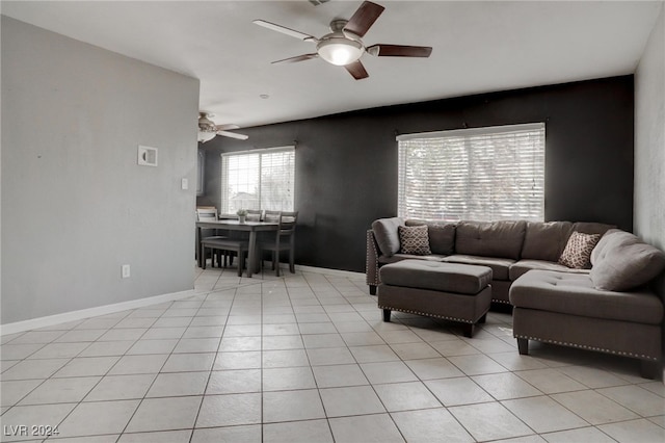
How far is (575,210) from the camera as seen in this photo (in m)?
3.96

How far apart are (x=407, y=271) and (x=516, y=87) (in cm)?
275

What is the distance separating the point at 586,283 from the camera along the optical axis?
258 cm

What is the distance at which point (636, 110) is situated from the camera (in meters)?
3.53

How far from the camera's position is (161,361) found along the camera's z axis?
7.65 ft

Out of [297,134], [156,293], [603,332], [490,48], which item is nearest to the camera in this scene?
[603,332]

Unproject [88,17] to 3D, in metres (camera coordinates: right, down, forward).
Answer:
(-1.88, -1.57, 2.75)

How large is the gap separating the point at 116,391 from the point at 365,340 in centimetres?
166

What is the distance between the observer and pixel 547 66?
3.55 m

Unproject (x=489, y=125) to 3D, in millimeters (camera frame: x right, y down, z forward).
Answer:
(1945, -1187, 4402)

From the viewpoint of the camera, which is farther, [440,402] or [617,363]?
[617,363]

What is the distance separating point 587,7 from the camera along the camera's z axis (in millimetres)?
2527

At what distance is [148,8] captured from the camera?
8.54 ft

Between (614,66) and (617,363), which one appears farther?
(614,66)

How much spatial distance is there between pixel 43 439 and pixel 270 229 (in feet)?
12.5

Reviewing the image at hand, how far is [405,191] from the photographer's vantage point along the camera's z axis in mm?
5000

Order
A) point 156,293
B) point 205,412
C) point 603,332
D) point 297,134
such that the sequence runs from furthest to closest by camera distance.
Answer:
point 297,134 → point 156,293 → point 603,332 → point 205,412

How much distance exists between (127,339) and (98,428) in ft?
4.03

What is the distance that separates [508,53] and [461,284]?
217 cm

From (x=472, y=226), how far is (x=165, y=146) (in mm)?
3639

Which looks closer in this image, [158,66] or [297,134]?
[158,66]

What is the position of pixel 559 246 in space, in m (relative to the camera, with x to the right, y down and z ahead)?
(2.40, 0.27, 3.77)

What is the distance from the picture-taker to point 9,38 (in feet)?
9.03
